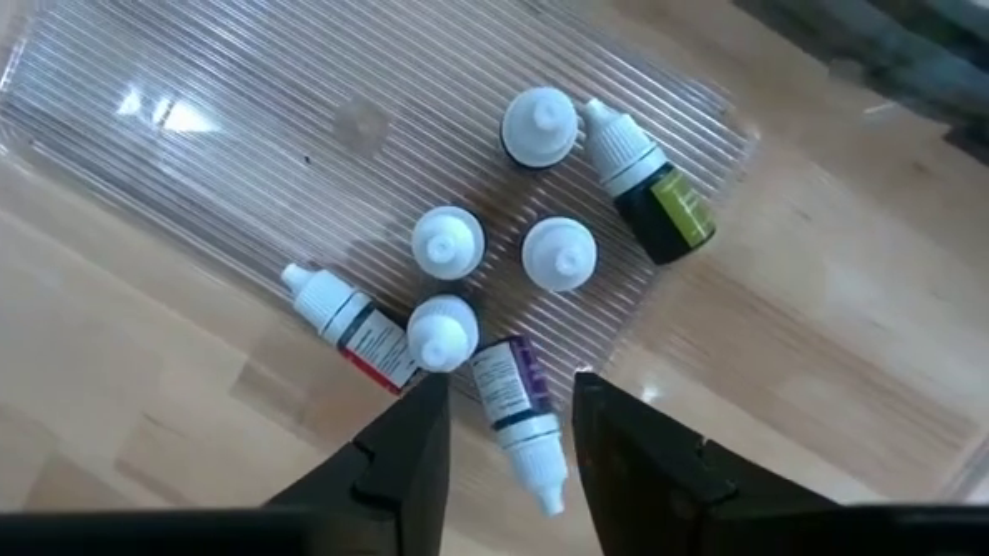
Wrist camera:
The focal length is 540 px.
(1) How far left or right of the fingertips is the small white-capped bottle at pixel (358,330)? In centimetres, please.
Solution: I'd say 3.9 cm left.
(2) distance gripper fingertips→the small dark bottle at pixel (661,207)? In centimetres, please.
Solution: Approximately 6.8 cm.
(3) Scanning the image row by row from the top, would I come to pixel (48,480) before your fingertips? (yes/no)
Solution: No.
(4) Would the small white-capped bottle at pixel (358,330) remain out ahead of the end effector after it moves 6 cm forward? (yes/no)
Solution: No
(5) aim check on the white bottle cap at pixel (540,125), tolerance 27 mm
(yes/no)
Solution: No
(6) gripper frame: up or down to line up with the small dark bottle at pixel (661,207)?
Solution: You'd move up.
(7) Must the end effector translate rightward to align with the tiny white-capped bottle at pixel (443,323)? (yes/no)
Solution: No
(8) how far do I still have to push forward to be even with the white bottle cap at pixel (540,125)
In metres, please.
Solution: About 0.034 m, forward only.
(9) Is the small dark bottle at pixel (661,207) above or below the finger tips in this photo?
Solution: In the photo, the small dark bottle at pixel (661,207) is above the finger tips.
